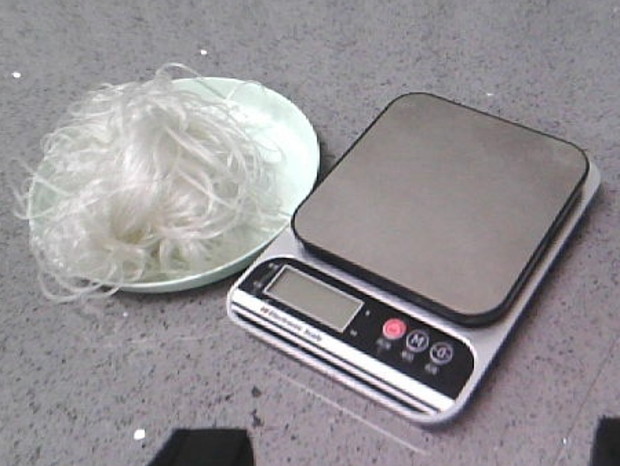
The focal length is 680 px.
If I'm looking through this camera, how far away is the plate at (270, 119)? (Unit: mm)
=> roughly 485 mm
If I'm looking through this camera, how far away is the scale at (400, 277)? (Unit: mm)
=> roughly 366 mm
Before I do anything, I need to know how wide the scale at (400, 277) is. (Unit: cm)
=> roughly 14.1 cm
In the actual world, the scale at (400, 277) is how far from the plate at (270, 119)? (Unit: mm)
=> roughly 190 mm
